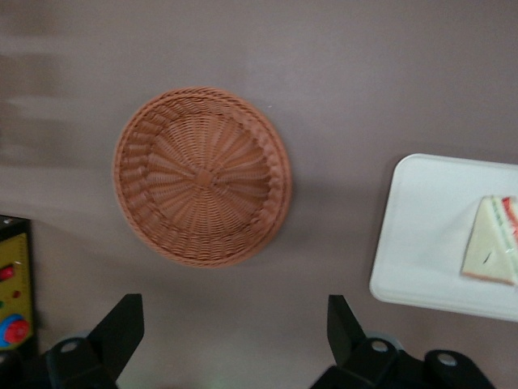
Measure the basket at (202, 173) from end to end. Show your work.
True size ≈ 28.7 cm
Endpoints: (202, 87), (202, 266)
Size in pixels = 266 − 87 = 179 px
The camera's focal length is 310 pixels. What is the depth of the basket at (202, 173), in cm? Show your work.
Distance = focal length × true size / size in pixels = 310 × 28.7 / 179 = 49.7 cm
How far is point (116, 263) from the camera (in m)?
0.615
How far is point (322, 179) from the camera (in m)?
0.536
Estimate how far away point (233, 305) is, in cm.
60.7
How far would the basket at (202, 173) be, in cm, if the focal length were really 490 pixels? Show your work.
Distance = focal length × true size / size in pixels = 490 × 28.7 / 179 = 78.6 cm
